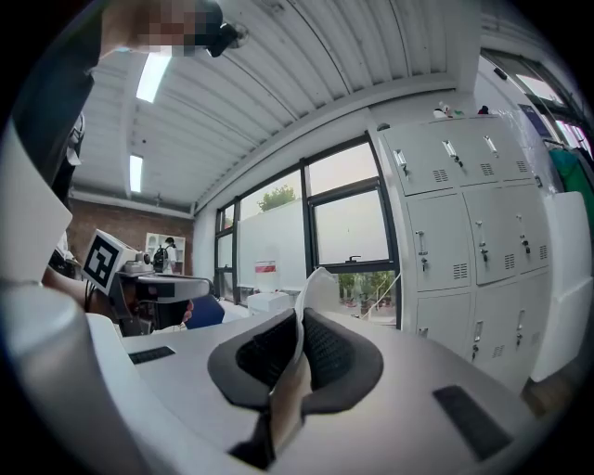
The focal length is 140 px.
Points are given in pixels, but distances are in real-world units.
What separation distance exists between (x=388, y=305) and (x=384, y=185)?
1.26m

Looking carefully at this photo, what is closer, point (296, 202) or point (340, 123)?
point (340, 123)

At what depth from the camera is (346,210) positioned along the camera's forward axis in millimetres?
1566

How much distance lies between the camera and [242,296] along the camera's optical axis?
8.388 ft

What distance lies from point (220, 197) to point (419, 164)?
346.1 centimetres

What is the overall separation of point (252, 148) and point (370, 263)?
8.035ft

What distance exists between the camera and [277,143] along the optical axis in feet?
5.89

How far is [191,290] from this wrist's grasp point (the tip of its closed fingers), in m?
0.17

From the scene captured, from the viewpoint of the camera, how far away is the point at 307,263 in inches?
66.92

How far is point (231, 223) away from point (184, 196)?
1786 millimetres

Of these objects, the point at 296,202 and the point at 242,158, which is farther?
the point at 242,158

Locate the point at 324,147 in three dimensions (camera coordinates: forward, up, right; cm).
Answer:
(177.1, 128.4, 34.6)

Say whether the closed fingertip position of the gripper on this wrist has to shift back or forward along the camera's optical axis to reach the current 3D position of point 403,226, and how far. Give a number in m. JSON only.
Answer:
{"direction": "forward", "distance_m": 0.531}

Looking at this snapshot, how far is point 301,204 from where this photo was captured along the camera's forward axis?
1.95m

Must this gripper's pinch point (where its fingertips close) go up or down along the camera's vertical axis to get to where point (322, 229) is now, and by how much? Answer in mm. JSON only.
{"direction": "up", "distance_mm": 156}

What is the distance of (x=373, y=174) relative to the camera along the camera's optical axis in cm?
144.3

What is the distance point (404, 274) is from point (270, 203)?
215.1 cm

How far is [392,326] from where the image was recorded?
115.7 cm

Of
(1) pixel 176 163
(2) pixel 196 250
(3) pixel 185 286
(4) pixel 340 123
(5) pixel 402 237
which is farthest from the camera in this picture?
(2) pixel 196 250

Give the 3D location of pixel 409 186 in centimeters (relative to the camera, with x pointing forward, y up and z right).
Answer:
(58.9, 26.6, 56.1)

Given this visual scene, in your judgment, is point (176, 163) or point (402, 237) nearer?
point (402, 237)

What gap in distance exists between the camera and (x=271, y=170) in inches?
87.73

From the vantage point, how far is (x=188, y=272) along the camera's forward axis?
331.0 cm

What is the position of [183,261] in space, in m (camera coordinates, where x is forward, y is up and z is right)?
(3.221, -0.641, -3.217)

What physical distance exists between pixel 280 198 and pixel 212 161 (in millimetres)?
1540

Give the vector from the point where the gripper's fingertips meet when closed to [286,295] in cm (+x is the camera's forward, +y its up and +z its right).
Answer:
(124.9, -52.6, -12.8)

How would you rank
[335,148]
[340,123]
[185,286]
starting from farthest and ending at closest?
[335,148] > [340,123] > [185,286]
